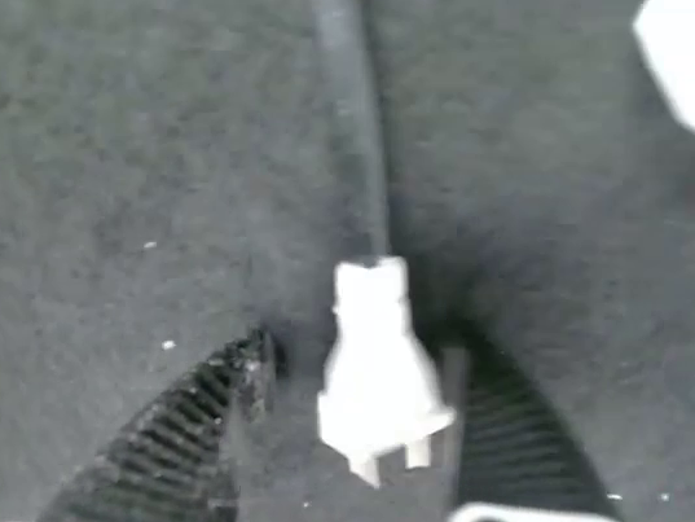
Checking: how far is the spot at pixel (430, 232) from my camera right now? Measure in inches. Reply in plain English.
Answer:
In camera coordinates, the spot at pixel (430, 232) has a depth of 4.2 inches.
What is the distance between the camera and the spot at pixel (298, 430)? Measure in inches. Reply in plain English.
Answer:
Along the camera's viewing axis, the spot at pixel (298, 430) is 5.4 inches out.
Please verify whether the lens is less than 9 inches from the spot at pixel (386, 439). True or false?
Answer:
True.
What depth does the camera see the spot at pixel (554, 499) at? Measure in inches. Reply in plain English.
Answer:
The spot at pixel (554, 499) appears at a camera distance of 3.3 inches.
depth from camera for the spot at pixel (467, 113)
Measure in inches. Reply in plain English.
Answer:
Seen from the camera, the spot at pixel (467, 113) lies at a depth of 3.7 inches.
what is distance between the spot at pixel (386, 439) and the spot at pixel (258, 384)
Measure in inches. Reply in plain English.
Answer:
In the real scene, the spot at pixel (386, 439) and the spot at pixel (258, 384) are separated by 1.1 inches, point to point.
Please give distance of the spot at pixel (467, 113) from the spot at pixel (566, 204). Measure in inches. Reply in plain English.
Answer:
The spot at pixel (566, 204) lies at a distance from the spot at pixel (467, 113) of about 0.9 inches.
